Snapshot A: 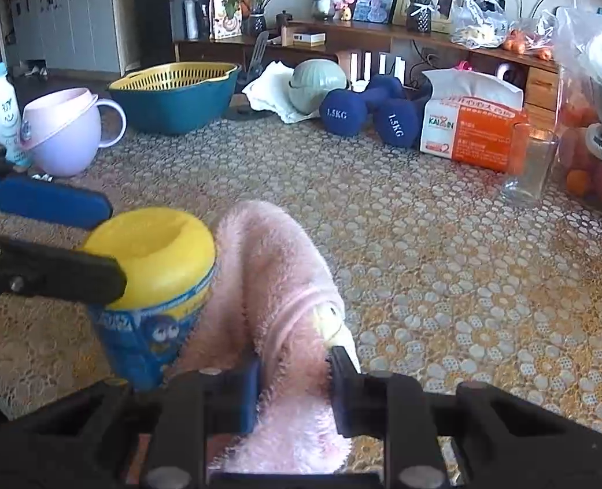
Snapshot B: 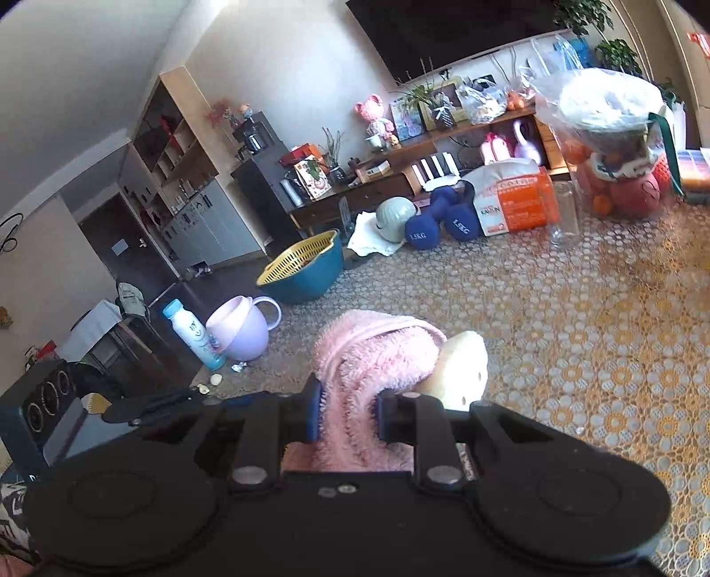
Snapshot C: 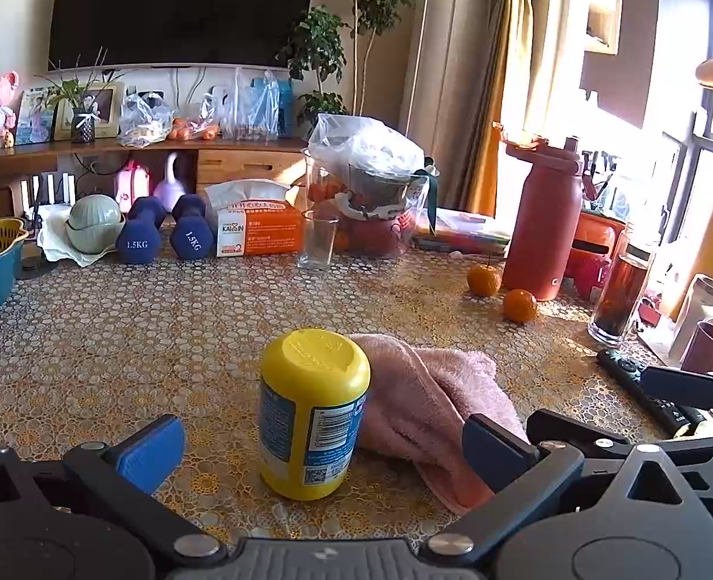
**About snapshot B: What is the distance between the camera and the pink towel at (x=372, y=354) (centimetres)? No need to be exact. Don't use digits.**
twelve centimetres

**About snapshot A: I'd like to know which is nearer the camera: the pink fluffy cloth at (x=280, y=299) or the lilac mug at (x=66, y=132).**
the pink fluffy cloth

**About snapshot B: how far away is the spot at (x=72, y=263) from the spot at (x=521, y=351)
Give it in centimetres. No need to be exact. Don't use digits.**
four hundred ninety-two centimetres

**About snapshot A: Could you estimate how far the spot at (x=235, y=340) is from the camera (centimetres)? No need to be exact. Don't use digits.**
fifteen centimetres

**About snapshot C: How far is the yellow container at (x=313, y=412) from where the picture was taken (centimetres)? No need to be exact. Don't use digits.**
twenty-two centimetres

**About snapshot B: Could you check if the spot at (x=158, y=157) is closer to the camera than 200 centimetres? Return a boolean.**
false

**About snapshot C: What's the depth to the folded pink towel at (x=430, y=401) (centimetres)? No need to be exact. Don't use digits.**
twenty-seven centimetres

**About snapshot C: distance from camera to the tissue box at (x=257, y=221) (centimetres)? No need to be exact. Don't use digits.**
sixty-one centimetres

